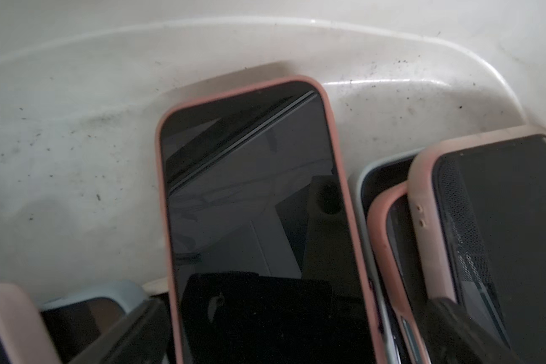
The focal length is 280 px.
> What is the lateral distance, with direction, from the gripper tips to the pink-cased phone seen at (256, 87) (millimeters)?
15 mm to the left
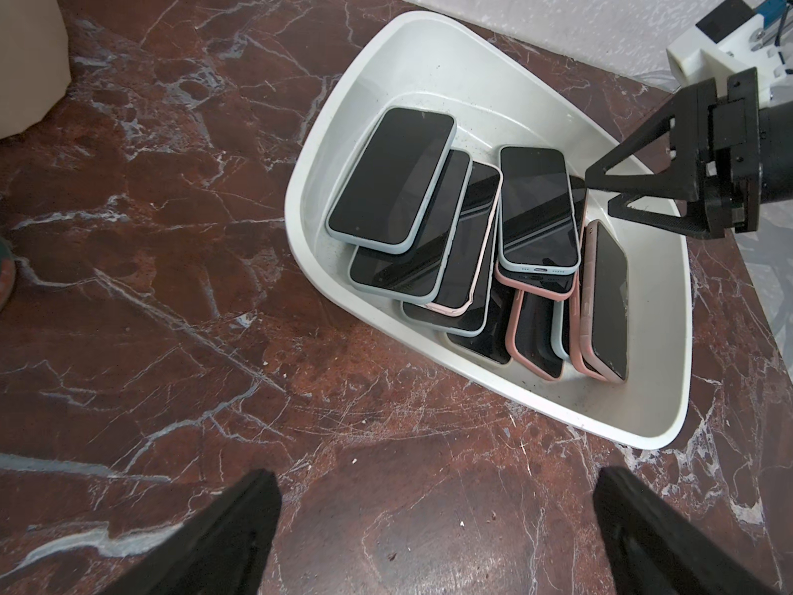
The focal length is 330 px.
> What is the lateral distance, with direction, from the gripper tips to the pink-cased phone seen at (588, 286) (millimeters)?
149 mm to the right
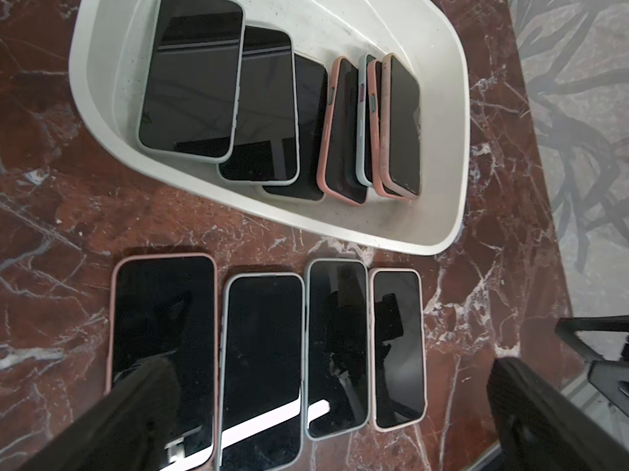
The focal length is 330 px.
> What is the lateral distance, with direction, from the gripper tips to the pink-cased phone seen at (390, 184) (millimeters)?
63 mm to the right
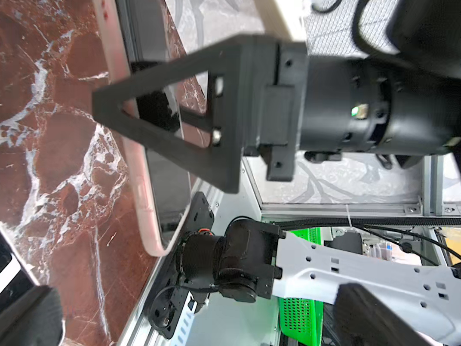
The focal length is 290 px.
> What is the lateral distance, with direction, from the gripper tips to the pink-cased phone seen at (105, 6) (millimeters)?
44 mm to the left
